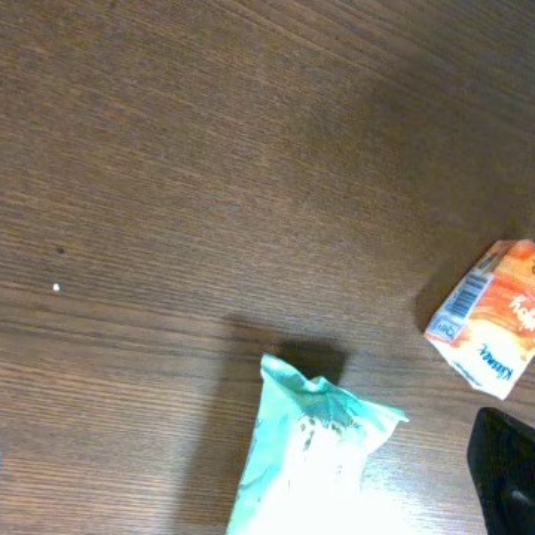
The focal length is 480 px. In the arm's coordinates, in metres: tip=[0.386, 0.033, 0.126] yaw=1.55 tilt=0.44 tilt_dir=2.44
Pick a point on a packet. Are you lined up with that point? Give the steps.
Packet: pixel (494, 321)
Spot straight below the gripper: (150, 306)
Offset right in the picture: about 0.178 m
Offset up in the picture: about -0.013 m
Picture right, in the arm's axes = (cos(yaw), sin(yaw)) = (cos(1.55), sin(1.55)) = (0.021, 1.000)
Picture up, in the arm's axes = (-sin(yaw), cos(yaw)) = (-1.000, 0.021)
Move = offset right * picture right + offset up * picture up = 0.178 * (0.021, 1.000) + (-0.013) * (-1.000, 0.021) = (0.017, 0.178) m
Goal = tip + move = (0.386, 0.033) + (0.017, 0.178) = (0.403, 0.211) m
Length of the move = sqrt(0.017^2 + 0.178^2) = 0.179 m
Lined up (within 0.02 m)? 0.179 >= 0.02, so no
